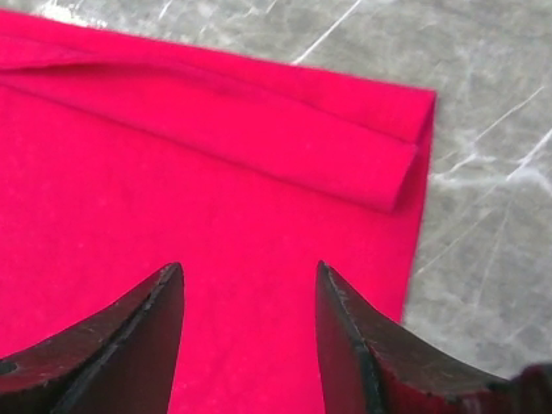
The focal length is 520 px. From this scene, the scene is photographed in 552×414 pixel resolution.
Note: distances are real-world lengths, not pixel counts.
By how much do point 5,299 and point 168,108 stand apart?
145mm

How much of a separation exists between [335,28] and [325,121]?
0.172ft

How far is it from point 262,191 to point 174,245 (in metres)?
0.056

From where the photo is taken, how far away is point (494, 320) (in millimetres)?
261

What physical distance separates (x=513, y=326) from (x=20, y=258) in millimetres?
269

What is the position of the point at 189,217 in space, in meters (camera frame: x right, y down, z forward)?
(-0.046, 0.006, 0.279)

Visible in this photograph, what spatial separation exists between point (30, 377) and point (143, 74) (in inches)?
9.02

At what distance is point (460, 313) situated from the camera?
263 mm

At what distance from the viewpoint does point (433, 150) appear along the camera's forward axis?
265 mm

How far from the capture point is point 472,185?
26.3 centimetres

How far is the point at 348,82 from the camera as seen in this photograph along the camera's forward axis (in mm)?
264

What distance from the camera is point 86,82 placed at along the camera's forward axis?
10.81 inches

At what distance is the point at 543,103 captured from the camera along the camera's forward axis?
0.259 metres

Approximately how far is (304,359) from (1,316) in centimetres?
17.5

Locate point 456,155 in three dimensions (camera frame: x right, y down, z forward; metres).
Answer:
(0.091, -0.026, 0.264)

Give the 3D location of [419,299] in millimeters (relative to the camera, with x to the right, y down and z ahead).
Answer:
(74, 47, 266)

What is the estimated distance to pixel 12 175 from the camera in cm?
29.1

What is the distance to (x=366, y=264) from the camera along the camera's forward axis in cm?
26.8
